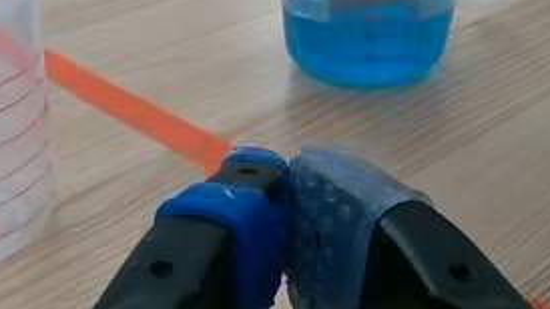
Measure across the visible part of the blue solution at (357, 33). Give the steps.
True size ≈ 7.3 cm
Edges: (285, 32), (448, 35)
Apparent size = √((448 - 285)² + (35 - 32)²) = 163 px
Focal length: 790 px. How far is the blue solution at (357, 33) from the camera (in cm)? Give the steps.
Distance = focal length × true size / apparent size = 790 × 7.3 / 163 = 35.4 cm
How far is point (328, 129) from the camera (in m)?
0.33
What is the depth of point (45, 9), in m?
0.49
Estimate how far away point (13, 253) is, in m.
0.27
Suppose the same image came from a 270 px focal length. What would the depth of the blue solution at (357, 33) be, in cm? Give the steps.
Distance = focal length × true size / apparent size = 270 × 7.3 / 163 = 12.1 cm
